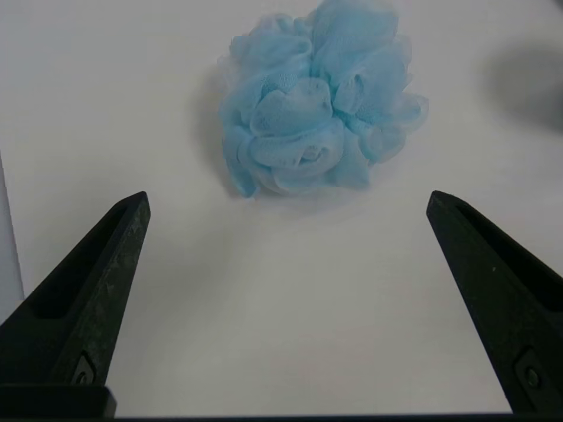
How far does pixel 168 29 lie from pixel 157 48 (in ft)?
0.073

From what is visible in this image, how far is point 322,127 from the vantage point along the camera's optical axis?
244 mm

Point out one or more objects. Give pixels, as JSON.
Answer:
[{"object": "fluffy light-blue mesh pouf", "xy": [316, 101]}]

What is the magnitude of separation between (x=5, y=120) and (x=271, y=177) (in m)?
0.320

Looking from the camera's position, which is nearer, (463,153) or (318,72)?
(318,72)

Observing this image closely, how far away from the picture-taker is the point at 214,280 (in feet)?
1.083

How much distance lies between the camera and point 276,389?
0.308m

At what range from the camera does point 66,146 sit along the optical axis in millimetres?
373

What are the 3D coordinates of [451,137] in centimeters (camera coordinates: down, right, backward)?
(-6.0, 14.0, -32.2)

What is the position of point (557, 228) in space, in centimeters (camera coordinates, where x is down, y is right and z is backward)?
(1.4, 21.0, -30.0)

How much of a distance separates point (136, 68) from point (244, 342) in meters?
0.286

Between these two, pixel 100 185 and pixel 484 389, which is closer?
pixel 484 389

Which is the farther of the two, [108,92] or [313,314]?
[108,92]

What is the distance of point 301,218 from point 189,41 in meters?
0.210

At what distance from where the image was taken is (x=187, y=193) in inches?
13.64

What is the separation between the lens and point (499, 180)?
0.312 meters

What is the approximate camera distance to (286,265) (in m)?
0.324

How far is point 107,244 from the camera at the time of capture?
0.092 m
